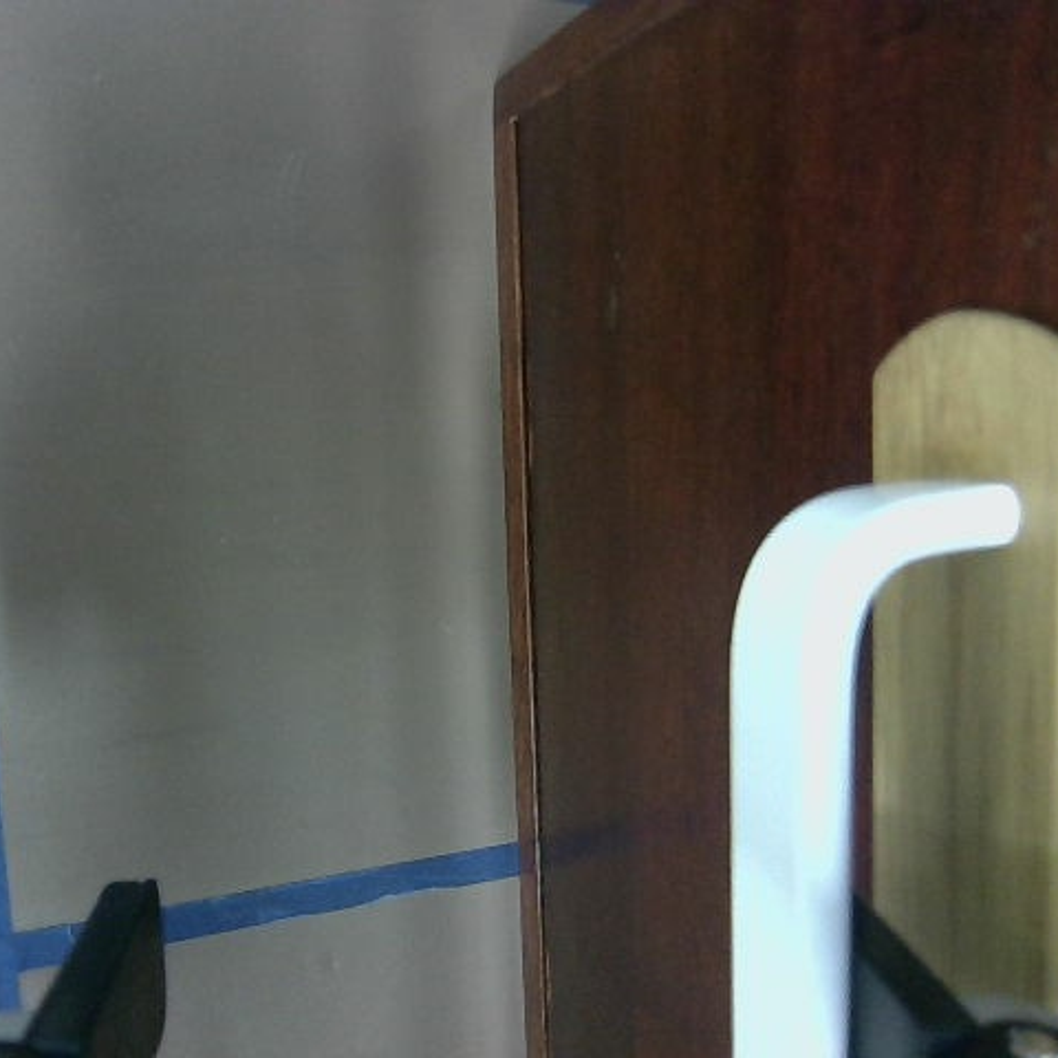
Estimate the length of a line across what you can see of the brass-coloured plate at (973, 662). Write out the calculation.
Real size ~ 9.0 cm
Edge pixels: (977, 311), (977, 997)
Apparent size = 997 - 311 = 686 px
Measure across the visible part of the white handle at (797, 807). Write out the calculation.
Real size ~ 7.3 cm
Edge pixels: (731, 1007), (906, 482)
Apparent size = sqrt((906 - 731)**2 + (1007 - 482)**2) = 553 px
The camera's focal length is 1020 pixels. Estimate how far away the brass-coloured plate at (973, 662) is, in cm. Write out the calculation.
Depth = focal length * real size / apparent size = 1020 * 9.0 / 686 = 13.4 cm
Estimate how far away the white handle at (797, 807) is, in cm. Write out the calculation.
Depth = focal length * real size / apparent size = 1020 * 7.3 / 553 = 13.5 cm
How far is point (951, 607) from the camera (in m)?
0.135
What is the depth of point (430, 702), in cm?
28.0
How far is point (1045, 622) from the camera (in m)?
0.123
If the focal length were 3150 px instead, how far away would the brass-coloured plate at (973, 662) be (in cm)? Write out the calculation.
Depth = focal length * real size / apparent size = 3150 * 9.0 / 686 = 41.3 cm
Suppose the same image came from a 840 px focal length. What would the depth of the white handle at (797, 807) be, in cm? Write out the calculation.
Depth = focal length * real size / apparent size = 840 * 7.3 / 553 = 11.1 cm
